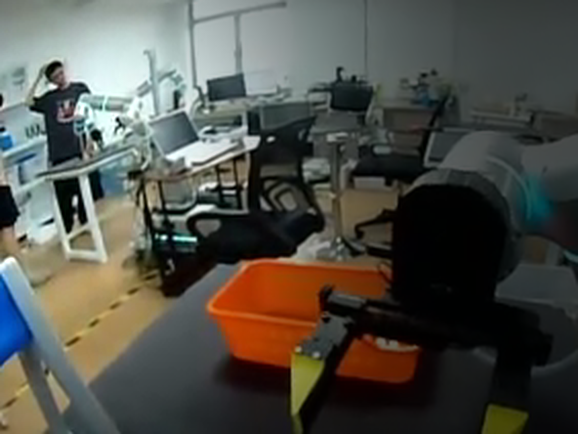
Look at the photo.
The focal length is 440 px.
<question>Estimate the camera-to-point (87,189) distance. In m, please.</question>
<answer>2.96</answer>
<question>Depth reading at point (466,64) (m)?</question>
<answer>4.55</answer>
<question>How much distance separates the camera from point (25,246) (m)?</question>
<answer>3.82</answer>
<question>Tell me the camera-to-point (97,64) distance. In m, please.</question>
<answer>5.01</answer>
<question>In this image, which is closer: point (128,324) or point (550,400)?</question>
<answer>point (550,400)</answer>
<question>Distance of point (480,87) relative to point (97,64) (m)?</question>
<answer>4.65</answer>
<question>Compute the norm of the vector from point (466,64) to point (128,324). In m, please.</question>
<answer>4.36</answer>
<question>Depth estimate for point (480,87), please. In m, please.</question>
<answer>4.55</answer>
